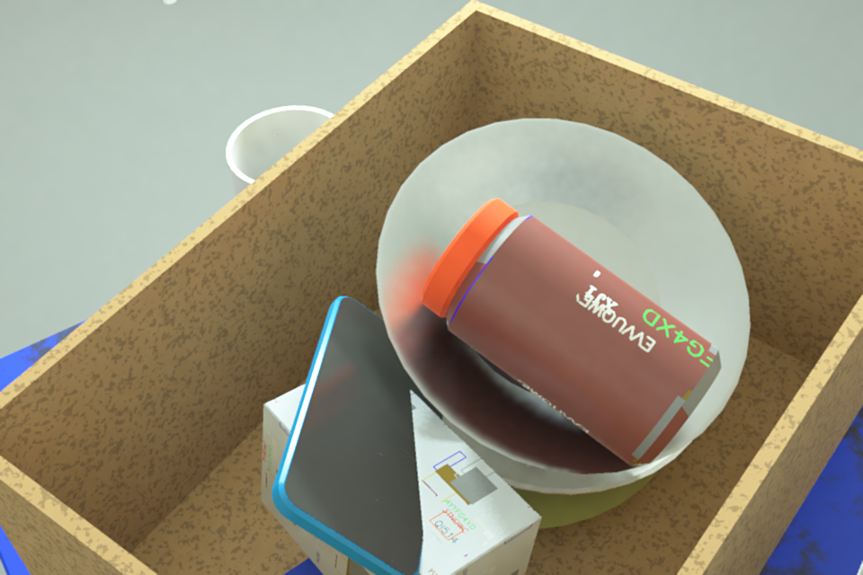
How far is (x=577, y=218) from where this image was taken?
637 millimetres

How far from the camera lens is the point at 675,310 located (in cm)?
62.2

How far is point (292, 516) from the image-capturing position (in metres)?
0.471

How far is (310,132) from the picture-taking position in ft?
2.475

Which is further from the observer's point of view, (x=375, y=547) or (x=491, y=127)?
(x=491, y=127)

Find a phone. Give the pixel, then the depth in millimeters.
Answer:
[356, 447], 519 millimeters

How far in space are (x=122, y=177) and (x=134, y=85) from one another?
0.253 m

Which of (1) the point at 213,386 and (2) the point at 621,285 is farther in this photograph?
(1) the point at 213,386

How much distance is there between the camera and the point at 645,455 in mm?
529

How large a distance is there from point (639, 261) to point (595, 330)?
122 millimetres

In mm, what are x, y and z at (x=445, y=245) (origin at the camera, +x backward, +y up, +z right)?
(-609, 22, 7)

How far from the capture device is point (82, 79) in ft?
7.102

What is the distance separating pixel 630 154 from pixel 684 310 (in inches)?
3.64

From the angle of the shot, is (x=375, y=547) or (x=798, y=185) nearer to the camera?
(x=375, y=547)

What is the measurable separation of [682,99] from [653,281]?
0.107 metres

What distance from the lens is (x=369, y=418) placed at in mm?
539

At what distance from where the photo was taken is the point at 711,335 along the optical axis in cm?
61.2

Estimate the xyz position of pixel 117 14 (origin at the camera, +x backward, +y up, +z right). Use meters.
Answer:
(-2.302, 0.543, -0.625)
